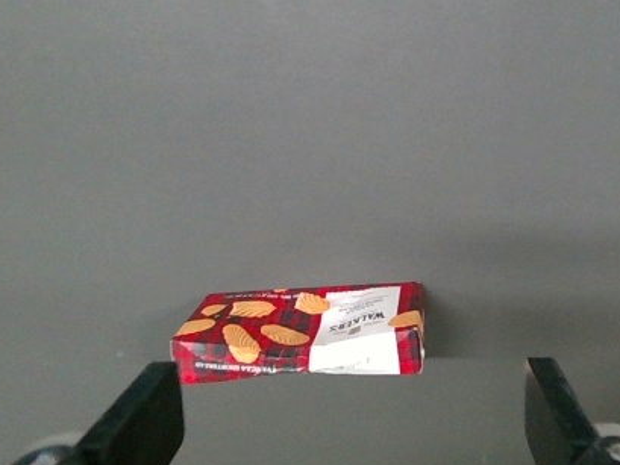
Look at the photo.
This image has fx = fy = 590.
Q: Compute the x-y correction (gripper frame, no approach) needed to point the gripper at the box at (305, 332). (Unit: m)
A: 0.062 metres left; 0.138 metres down
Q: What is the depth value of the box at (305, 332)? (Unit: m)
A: ~0.510 metres
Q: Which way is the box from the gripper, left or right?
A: left
